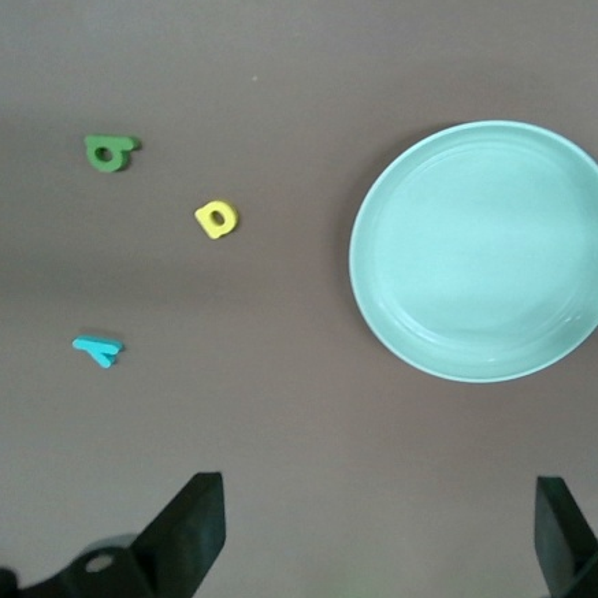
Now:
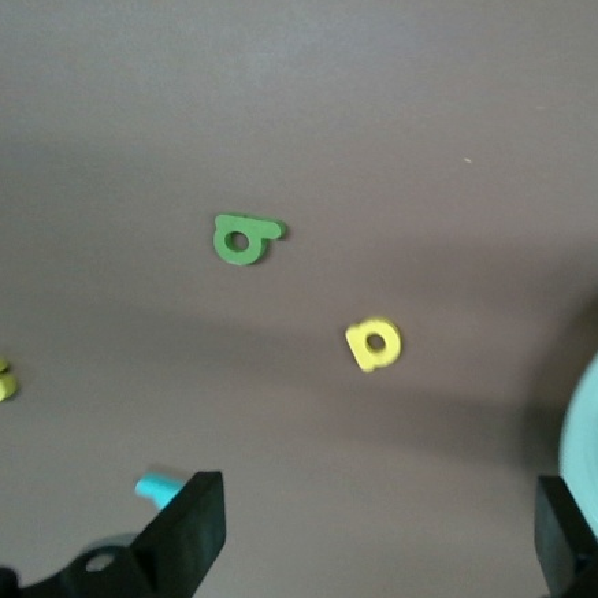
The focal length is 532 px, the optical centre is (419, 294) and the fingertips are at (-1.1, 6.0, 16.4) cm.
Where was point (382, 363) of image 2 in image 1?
[225, 231]
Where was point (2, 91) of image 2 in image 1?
out of view
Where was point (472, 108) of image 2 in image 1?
[251, 40]
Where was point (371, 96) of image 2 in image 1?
[177, 38]
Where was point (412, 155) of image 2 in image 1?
[216, 78]
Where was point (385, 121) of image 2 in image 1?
[191, 55]
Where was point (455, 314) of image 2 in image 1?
[270, 189]
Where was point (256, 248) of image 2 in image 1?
[118, 158]
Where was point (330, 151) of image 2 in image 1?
[157, 81]
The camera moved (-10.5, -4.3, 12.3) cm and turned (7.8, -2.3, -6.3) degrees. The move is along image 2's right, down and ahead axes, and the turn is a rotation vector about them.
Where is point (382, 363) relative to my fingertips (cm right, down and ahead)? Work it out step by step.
In image 1: (225, 231)
Lens distortion: small
Without the rotation = (225, 231) rotated by (-7.8, 2.3, 6.3) degrees = (254, 285)
Parallax in x = 254 - 382 = -128 px
Pixels from centre = 254 - 419 = -165 px
Depth = (focal length × move right - pixels from centre × move ahead) / parallax = (532 × (-10.5) - (-165) × 12.3) / (-128) = (-5586 - (-2029.5)) / (-128) = -3556.5 / (-128) = 27.8 cm
Right of the camera = (x - centre x) × depth / focal length = (382 - 419) × 27.8 / 532 = -1.9 cm
Down from the camera = (y - centre y) × depth / focal length = (363 - 294) × 27.8 / 532 = 3.6 cm
From the fingertips = (right, down, depth) - fingertips = (-1.9, 3.6, 27.8) - (-1.1, 6.0, 16.4) = (-0.8, -2.4, 11.4) cm
Between the fingers? no
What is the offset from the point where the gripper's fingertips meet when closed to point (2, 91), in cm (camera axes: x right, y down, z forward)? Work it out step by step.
In image 1: out of view, so can't triangulate
Estimated depth ≈ 25.0 cm
Right of the camera ≈ -19.9 cm
Down from the camera ≈ -9.7 cm
From the fingertips = (right, down, depth) - fingertips = (-19.9, -9.7, 25.0) - (-1.1, 6.0, 16.4) = (-18.8, -15.7, 8.6) cm
Between the fingers? no
